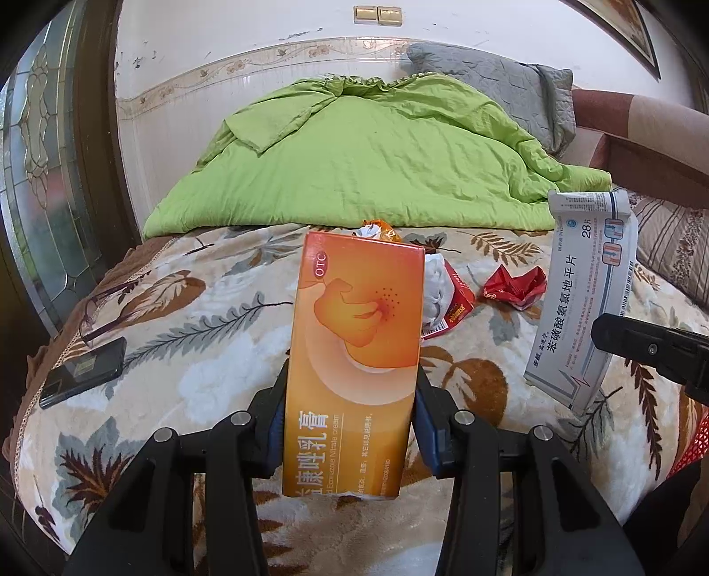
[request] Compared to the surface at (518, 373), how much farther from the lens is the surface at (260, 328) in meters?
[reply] 0.065 m
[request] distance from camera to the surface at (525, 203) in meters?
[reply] 0.548 m
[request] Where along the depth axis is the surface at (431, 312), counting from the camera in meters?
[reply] 0.247 m
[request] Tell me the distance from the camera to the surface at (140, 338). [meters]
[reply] 0.262 m
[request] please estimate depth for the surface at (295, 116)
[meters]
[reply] 0.541 m
